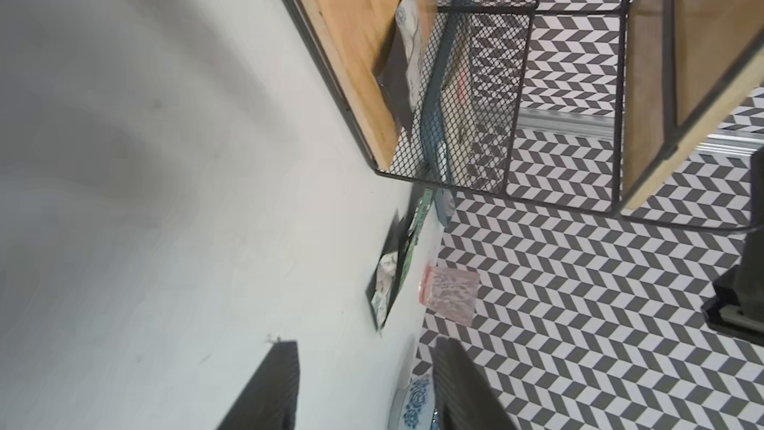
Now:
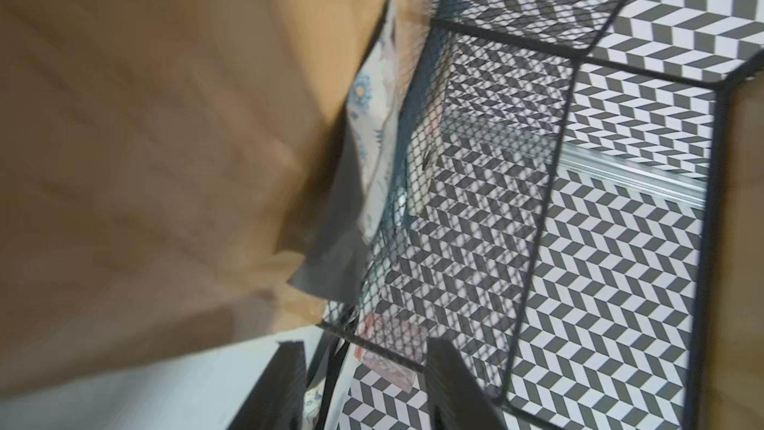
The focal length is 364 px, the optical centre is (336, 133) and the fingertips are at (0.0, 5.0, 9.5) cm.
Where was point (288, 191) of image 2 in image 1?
[370, 55]
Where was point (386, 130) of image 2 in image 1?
[415, 38]
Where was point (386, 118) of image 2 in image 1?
[414, 32]
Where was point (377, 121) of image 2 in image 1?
[410, 31]
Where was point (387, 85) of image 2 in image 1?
[414, 16]
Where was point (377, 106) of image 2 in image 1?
[409, 24]
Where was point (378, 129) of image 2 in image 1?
[411, 35]
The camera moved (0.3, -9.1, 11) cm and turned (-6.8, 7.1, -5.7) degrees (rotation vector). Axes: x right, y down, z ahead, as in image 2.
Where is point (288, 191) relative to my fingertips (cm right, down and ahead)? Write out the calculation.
Match in image 1: (370, 55)
Lens distortion: small
Without the rotation = (370, 55) rotated by (6.8, -7.1, 5.7) degrees = (335, 11)
Disparity in y = 11 - 191 = -180 px
Pixels from centre = 11 - 133 = -122 px
Depth = (focal length * move down - pixels from centre * move ahead) / disparity = (364 * (-9.1) - (-122) * 11) / (-180) = (-3312.4 - (-1342)) / (-180) = -1970.4 / (-180) = 10.9 cm
Right of the camera = (x - centre x) * depth / focal length = (288 - 336) * 10.9 / 364 = -1.4 cm
Down from the camera = (y - centre y) * depth / focal length = (191 - 133) * 10.9 / 364 = 1.7 cm
Offset = (right, down, depth) - fingertips = (-1.4, 1.7, 10.9) - (0.0, 5.0, 9.5) = (-1.4, -3.3, 1.4) cm
Between the fingers? no
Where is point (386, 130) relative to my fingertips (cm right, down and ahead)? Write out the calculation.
Match in image 1: (415, 38)
Lens distortion: small
Without the rotation = (415, 38) rotated by (6.8, -7.1, 5.7) degrees = (382, -1)
Disparity in y = -1 - 130 = -131 px
Pixels from centre = -1 - 133 = -134 px
Depth = (focal length * move down - pixels from centre * move ahead) / disparity = (364 * (-9.1) - (-134) * 11) / (-131) = (-3312.4 - (-1474)) / (-131) = -1838.4 / (-131) = 14.0 cm
Right of the camera = (x - centre x) * depth / focal length = (386 - 336) * 14.0 / 364 = 1.9 cm
Down from the camera = (y - centre y) * depth / focal length = (130 - 133) * 14.0 / 364 = -0.1 cm
Offset = (right, down, depth) - fingertips = (1.9, -0.1, 14.0) - (0.0, 5.0, 9.5) = (1.9, -5.1, 4.5) cm
Between the fingers? no
